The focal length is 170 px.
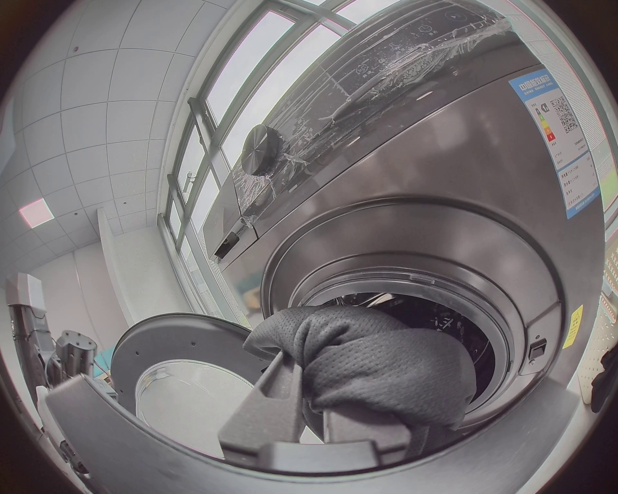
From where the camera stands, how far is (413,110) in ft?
0.29

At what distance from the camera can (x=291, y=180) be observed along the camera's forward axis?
0.17m

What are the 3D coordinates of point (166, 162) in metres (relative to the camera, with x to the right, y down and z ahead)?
(-2.325, -1.369, 2.016)

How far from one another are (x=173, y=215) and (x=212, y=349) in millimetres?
3786

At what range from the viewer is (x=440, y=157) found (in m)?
0.09

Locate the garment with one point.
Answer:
(372,367)

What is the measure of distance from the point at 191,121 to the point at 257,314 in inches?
102.20

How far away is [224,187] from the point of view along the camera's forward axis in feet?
0.85

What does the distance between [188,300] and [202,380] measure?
3278 mm

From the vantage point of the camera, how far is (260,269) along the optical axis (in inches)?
10.25

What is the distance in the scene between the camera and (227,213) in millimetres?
257

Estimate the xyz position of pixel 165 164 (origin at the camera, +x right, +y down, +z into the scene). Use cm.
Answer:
(-236.9, -135.1, 205.0)

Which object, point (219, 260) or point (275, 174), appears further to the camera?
point (219, 260)

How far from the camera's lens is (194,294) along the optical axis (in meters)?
2.65

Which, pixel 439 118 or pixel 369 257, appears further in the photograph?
pixel 369 257

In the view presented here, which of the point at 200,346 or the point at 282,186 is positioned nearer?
the point at 282,186

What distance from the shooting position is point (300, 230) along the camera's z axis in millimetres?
189

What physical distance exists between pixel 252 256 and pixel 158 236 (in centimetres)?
410.0
